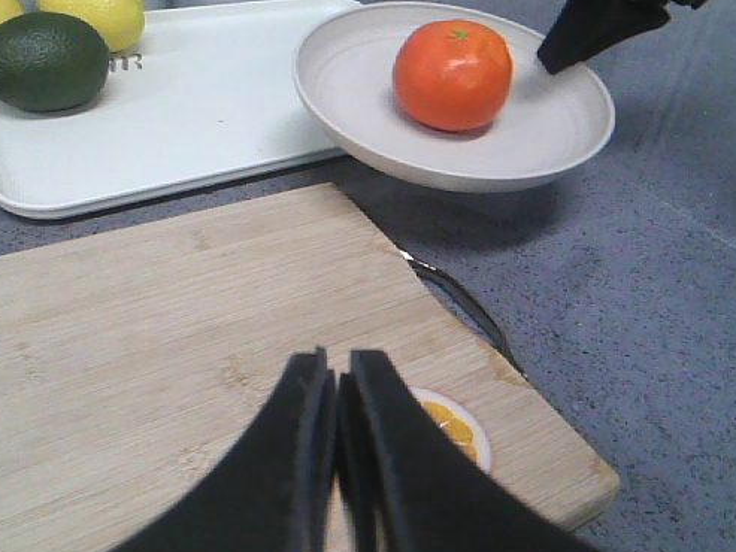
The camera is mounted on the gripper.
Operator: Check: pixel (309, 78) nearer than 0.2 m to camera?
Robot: No.
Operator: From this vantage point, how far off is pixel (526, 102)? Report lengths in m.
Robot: About 0.490 m.
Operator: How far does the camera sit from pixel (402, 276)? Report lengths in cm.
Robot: About 38.8 cm.
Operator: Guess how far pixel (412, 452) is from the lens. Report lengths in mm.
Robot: About 89 mm.
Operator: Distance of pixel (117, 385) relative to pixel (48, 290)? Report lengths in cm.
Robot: About 7.3 cm.
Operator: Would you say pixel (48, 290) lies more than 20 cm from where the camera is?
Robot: Yes.
